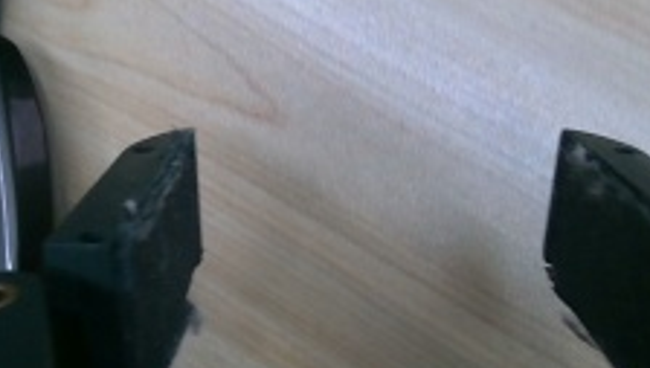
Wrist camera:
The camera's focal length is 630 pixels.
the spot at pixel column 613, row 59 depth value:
128mm.
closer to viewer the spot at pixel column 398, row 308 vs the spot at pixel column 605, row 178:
The spot at pixel column 605, row 178.
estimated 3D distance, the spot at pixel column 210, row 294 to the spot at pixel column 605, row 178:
72mm.
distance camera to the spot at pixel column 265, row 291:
120mm.
